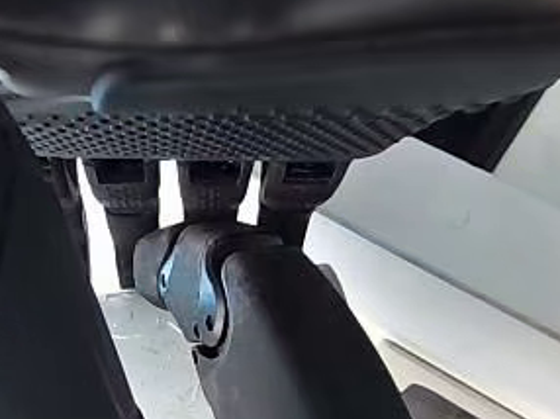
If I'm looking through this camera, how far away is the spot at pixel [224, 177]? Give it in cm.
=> It's 13.4 centimetres away.
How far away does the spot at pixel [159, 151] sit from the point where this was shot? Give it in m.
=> Roughly 0.089 metres.
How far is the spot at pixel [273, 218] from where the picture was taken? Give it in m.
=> I'd estimate 0.138 metres.
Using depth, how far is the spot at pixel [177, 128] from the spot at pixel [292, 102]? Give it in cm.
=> It's about 3.0 centimetres.
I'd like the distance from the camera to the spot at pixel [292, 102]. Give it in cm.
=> Close to 6.0 centimetres.
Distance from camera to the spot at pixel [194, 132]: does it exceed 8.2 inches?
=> nope
